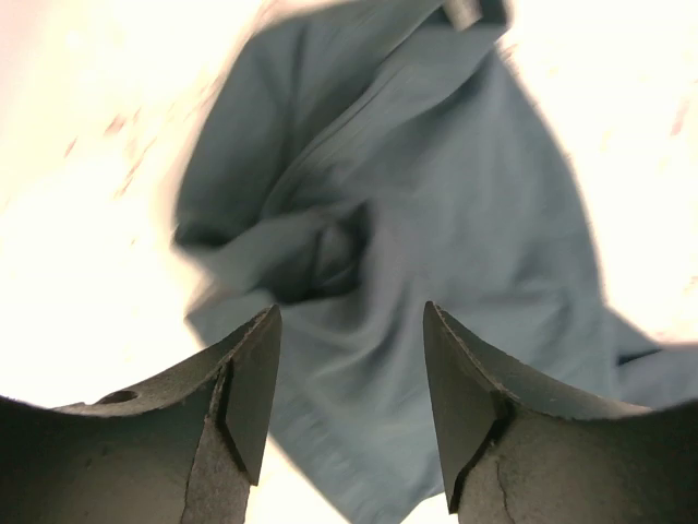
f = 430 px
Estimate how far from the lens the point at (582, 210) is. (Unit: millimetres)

324

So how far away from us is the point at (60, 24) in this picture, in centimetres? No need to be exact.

18

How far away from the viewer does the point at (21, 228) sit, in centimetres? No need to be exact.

18

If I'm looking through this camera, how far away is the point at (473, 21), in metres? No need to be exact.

0.26

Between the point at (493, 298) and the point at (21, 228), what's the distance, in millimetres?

270

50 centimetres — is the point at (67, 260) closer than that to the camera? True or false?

true

